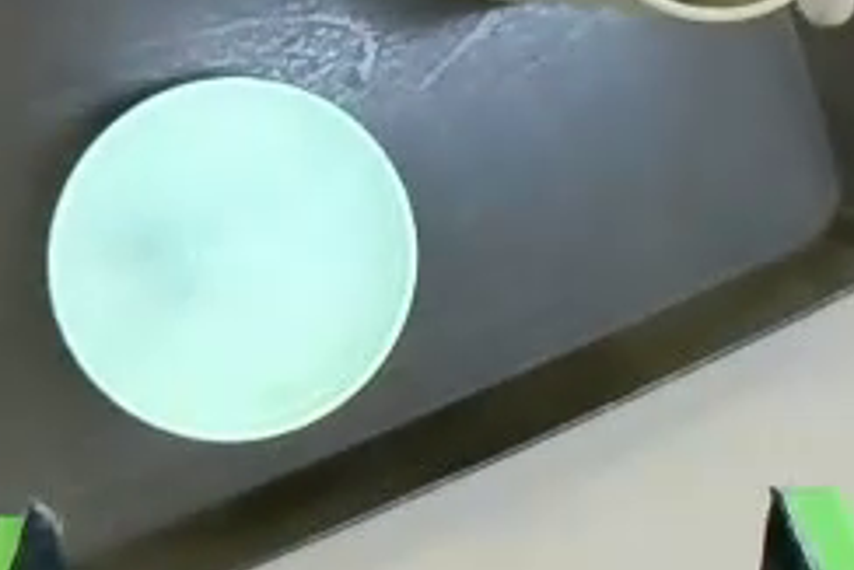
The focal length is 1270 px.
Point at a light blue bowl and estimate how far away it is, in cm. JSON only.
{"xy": [232, 229], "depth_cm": 39.1}
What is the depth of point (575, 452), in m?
0.495
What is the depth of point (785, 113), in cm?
50.5
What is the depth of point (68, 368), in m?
0.428
